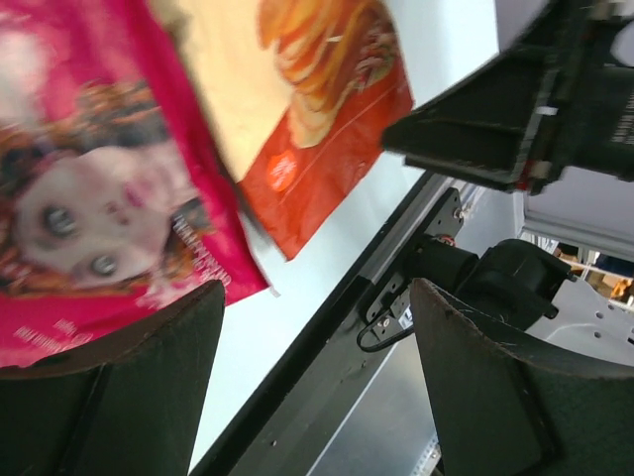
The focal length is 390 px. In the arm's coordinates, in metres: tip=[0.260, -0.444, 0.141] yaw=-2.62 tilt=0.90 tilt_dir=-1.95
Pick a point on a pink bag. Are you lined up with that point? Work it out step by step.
Pink bag: at (120, 220)
Spot straight below the gripper: (208, 235)
Offset right in the picture ≈ -0.044 m
Offset up in the picture ≈ 0.022 m
Picture right, in the arm's axes = (cos(yaw), sin(yaw)) = (cos(-2.62), sin(-2.62)) = (-0.867, -0.498)
Picture up, in the arm's axes = (-sin(yaw), cos(yaw)) = (0.498, -0.867)
Move = offset right × picture right + offset up × picture up = -0.044 × (-0.867, -0.498) + 0.022 × (0.498, -0.867) = (0.049, 0.003) m
New position = tip + move = (0.260, -0.444) + (0.049, 0.003) = (0.309, -0.441) m
Length of the move = √(0.049² + 0.003²) = 0.049 m
Lined up (within 0.02 m)? 0.049 ≥ 0.02, so no
